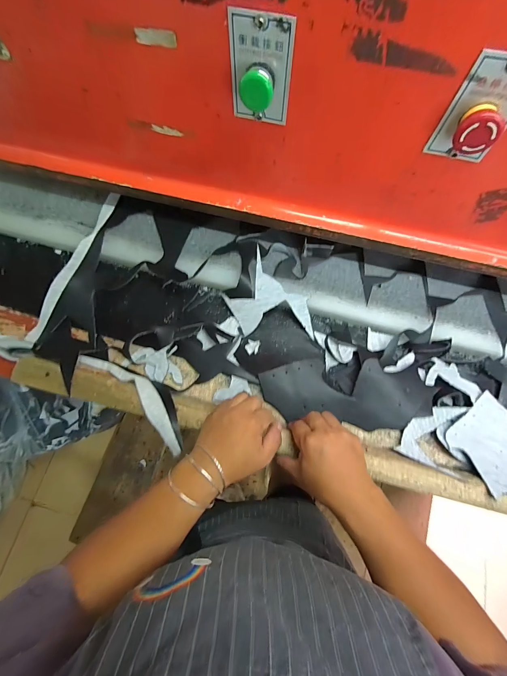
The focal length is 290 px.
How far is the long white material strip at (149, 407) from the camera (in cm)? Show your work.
Edges: (79, 355), (180, 453)
True span: about 20.6 cm
Span in pixels = sqrt((180 - 79)^2 + (453 - 355)^2) = 141 px
Distance from the camera = focal length * true span / span in pixels = 290 * 20.6 / 141 = 42.4 cm
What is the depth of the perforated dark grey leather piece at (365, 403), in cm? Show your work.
Edges: (263, 395), (435, 392)
True span: about 26.6 cm
Span in pixels = sqrt((435 - 263)^2 + (395 - 392)^2) = 172 px
Distance from the camera = focal length * true span / span in pixels = 290 * 26.6 / 172 = 44.8 cm
